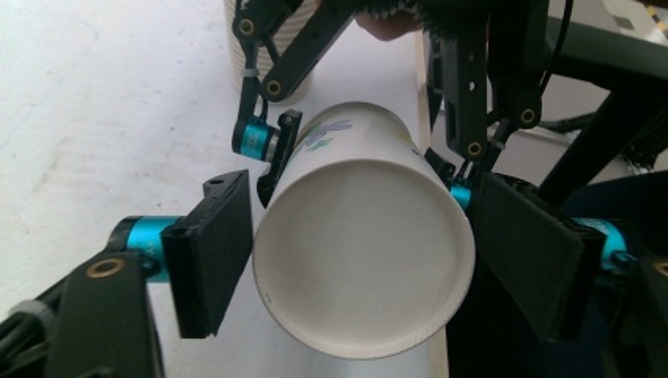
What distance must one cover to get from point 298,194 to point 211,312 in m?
0.033

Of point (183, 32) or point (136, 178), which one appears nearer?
point (136, 178)

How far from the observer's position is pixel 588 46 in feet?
1.071

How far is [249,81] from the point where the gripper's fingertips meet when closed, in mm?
64

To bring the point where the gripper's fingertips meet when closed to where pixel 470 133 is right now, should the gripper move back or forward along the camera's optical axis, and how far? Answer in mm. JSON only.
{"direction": "forward", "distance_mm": 19}

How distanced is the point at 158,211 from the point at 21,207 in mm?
82

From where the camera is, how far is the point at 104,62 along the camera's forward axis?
0.966 ft

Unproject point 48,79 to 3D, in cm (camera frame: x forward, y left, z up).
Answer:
(27.5, 23.2, 8.8)

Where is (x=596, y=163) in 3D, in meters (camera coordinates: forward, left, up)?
(0.420, -0.327, 0.030)

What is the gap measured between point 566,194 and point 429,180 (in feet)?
1.659

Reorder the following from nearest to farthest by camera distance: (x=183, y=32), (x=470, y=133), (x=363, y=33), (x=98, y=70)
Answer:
(x=470, y=133), (x=98, y=70), (x=183, y=32), (x=363, y=33)

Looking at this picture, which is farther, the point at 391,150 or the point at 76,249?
the point at 76,249

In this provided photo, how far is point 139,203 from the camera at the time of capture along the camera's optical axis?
0.733 feet

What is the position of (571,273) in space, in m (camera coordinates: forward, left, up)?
(0.068, -0.048, -0.017)

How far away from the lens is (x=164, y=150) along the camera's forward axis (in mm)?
250

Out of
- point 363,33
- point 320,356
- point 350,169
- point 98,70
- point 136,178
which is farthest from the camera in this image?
point 363,33

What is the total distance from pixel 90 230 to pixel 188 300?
18.2cm

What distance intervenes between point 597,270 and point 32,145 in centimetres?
31.8

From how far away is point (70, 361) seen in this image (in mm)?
46

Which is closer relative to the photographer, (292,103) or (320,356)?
(320,356)

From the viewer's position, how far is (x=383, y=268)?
7.9 centimetres

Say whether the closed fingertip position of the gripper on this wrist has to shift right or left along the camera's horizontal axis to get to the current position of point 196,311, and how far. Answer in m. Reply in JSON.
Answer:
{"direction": "left", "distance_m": 0.040}

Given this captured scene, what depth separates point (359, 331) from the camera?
3.24 inches

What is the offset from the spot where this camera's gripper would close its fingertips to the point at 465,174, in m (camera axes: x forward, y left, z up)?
(0.035, -0.047, 0.012)

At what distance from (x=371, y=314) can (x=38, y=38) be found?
38.4cm

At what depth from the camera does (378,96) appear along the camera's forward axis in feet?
1.046

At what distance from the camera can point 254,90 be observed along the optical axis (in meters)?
0.130
